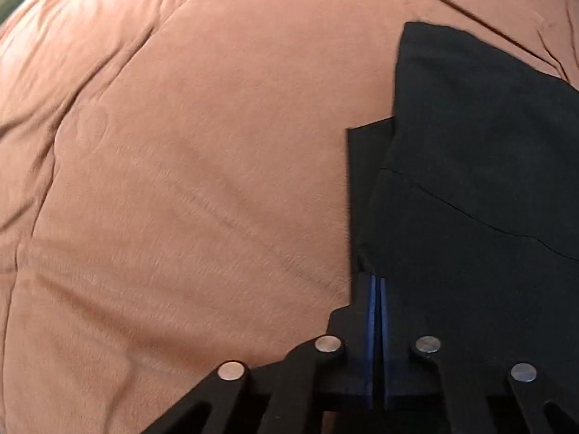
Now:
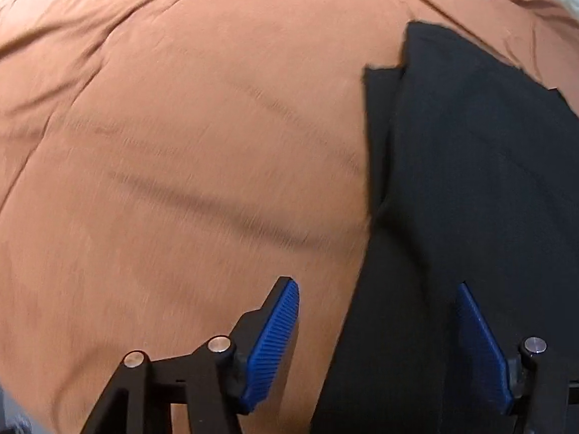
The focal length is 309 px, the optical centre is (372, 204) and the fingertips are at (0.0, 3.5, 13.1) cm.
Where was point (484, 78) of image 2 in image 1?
[515, 110]
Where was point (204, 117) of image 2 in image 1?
[157, 240]
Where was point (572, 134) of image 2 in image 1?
out of view
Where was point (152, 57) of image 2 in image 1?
[98, 156]
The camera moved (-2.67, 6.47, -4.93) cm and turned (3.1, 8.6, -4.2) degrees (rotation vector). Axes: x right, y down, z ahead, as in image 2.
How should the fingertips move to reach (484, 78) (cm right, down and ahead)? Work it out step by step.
In image 1: (515, 110)
Lens distortion: too large to triangulate
Depth ≈ 23.4 cm
Right of the camera ≈ 9.4 cm
Down from the camera ≈ -10.7 cm
From the fingertips = (right, down, depth) - fingertips = (9.4, -10.7, 23.4) - (0.0, 3.5, 13.1) = (9.4, -14.2, 10.3) cm
Would closing now pinch that exact spot? no
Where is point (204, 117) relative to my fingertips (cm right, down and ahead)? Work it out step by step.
In image 1: (157, 240)
Lens distortion: too large to triangulate
Depth ≈ 14.9 cm
Right of the camera ≈ -9.4 cm
Down from the camera ≈ -4.9 cm
From the fingertips = (right, down, depth) - fingertips = (-9.4, -4.9, 14.9) - (0.0, 3.5, 13.1) = (-9.4, -8.4, 1.8) cm
Would closing now pinch that exact spot? no
